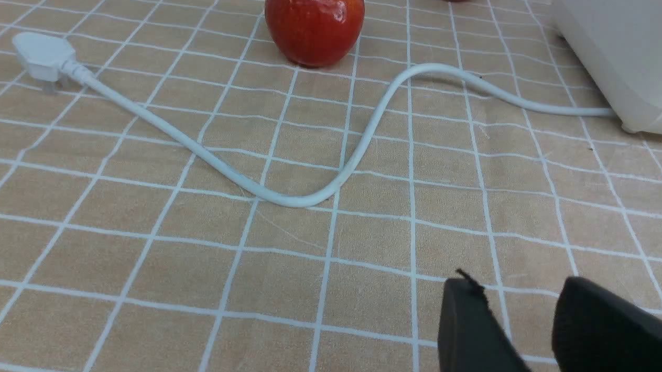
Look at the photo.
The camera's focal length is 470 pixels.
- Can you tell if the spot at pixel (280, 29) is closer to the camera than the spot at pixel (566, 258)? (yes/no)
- no
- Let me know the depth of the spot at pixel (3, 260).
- around 214 mm
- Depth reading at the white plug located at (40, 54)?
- around 304 mm
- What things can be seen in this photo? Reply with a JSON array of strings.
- ["red round fruit-like object", "white plug", "white cable", "white object at the right edge", "beige cloth with white grid lines", "black gripper fingers", "small part of a red object at the top edge"]
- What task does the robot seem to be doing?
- Possibly reaching for the cable or its plug
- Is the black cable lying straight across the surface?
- No, the cable is white and it lies in a curve.
